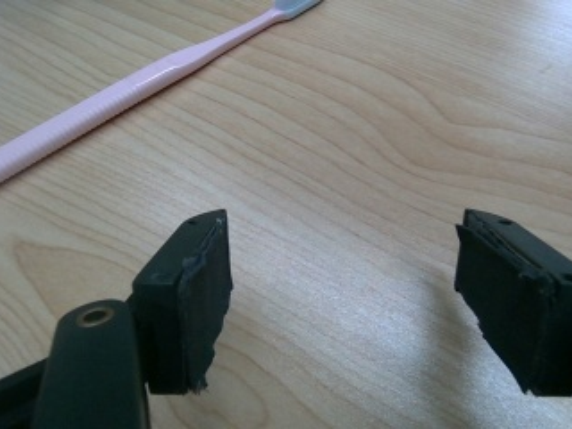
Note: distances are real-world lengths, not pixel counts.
The direct distance between the point at x=129, y=58 and the point at x=174, y=56 works out to 0.03 meters.
The point at x=528, y=260 sits 0.07 meters from the camera.
The depth of the point at x=54, y=102 is 0.17 meters.
Of the point at x=392, y=88 and the point at x=129, y=58, the one sitting further away is the point at x=129, y=58.
In the comparison between the point at x=269, y=79 and the point at x=215, y=192, the closer to the camera is the point at x=215, y=192.
The point at x=54, y=102 lies at a distance from the point at x=392, y=88 of about 0.14 meters.
